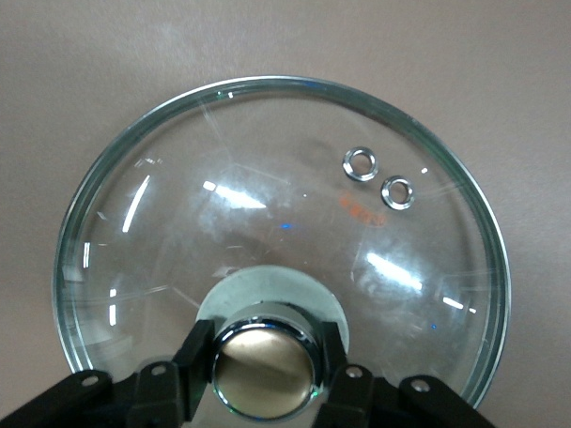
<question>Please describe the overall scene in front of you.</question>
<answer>A round, see-through glass lid lies on or just above a plain surface, with bright light reflections across it. It has a shiny metallic knob near the gripper's fingers, and two small metal rings are set in the glass.</answer>
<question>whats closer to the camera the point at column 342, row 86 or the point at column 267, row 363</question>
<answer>The point at column 267, row 363.</answer>
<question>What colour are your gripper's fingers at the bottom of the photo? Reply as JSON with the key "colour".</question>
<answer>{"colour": "black"}</answer>
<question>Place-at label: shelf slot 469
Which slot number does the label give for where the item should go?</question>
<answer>Slot 469</answer>
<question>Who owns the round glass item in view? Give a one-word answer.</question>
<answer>Unknown</answer>
